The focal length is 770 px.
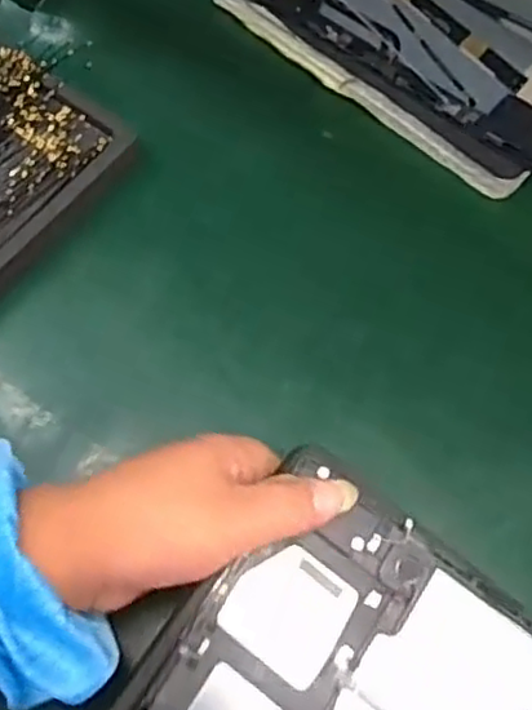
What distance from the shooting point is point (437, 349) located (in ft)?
1.403

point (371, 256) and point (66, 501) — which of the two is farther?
point (371, 256)

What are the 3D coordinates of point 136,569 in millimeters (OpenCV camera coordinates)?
(-51, 82, 309)

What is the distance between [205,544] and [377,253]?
208 millimetres

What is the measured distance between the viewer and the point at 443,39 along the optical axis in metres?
0.478

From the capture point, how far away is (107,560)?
302 mm

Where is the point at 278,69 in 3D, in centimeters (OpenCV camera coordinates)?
(0.8, -19.1, 49.5)

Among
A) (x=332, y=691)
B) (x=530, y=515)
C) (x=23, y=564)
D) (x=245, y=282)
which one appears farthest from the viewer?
(x=245, y=282)

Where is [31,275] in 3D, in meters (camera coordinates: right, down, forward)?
(-0.133, -0.045, 0.424)

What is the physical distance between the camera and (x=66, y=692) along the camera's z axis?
11.50 inches

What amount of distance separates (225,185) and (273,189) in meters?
0.029

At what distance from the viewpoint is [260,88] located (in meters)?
0.485

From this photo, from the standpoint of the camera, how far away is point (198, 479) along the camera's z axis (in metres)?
0.319

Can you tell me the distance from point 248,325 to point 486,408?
0.424 feet

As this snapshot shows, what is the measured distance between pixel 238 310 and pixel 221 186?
79 mm

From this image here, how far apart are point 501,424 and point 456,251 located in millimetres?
106

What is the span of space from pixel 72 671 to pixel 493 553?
198mm

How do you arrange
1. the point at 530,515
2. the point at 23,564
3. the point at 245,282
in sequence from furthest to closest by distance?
the point at 245,282, the point at 530,515, the point at 23,564

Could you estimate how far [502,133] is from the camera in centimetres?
45.1

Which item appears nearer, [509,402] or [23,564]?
[23,564]

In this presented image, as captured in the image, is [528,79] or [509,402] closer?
[509,402]

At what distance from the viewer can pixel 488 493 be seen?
39.7 cm

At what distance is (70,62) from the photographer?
1.518 feet
